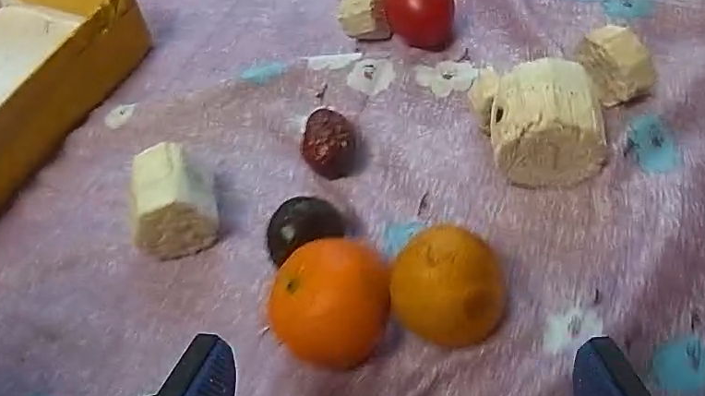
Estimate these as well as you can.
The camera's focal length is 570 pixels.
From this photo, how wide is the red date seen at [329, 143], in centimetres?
2.0 centimetres.
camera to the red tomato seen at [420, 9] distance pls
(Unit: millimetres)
216 millimetres.
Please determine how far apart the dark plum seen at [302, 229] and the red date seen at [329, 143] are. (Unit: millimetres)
37 millimetres.
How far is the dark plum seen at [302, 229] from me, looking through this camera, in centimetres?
16.5 centimetres.
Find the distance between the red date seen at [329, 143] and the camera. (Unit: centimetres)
18.9 centimetres.
